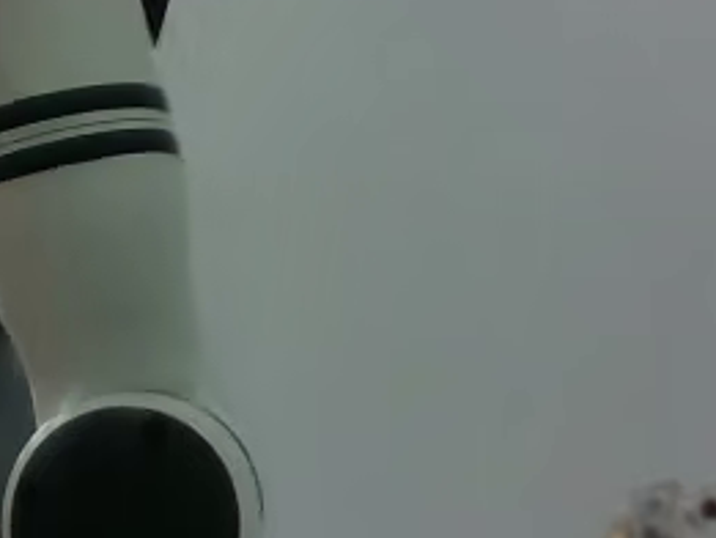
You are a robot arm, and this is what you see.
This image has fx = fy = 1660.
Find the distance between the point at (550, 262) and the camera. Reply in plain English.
Seen from the camera, the point at (550, 262) lies at a depth of 30.5 in.
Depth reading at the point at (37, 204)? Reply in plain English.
The camera is separated from the point at (37, 204) by 16.3 in.
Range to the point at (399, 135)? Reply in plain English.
The camera sees the point at (399, 135) at a depth of 31.5 in.
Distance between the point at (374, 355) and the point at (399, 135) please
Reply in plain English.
A straight line from the point at (374, 355) to the point at (399, 135) would be 4.2 in long.
